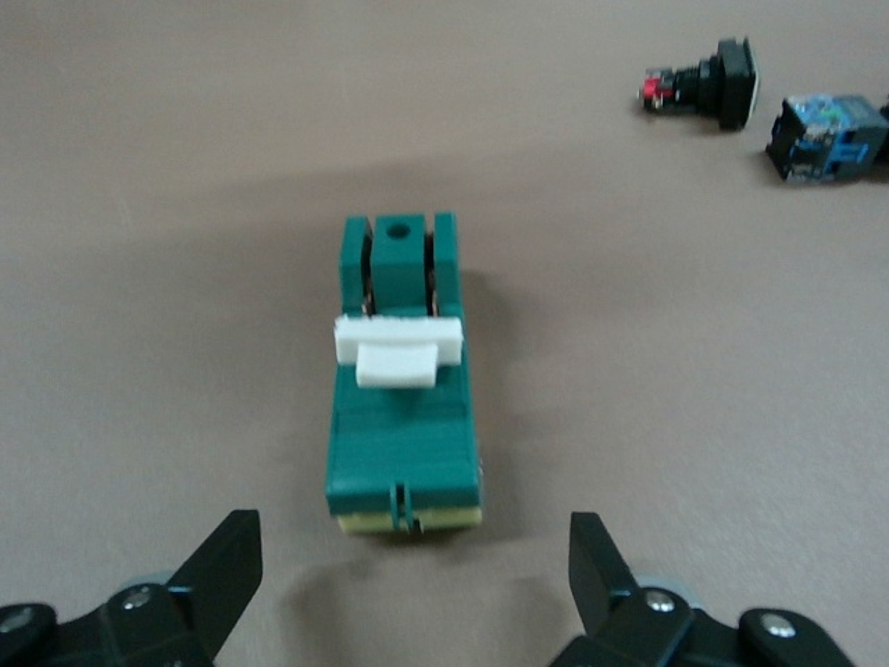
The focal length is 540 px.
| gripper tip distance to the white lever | 6 cm |
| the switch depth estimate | 16 cm |
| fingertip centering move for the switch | 0 cm left and 4 cm up |
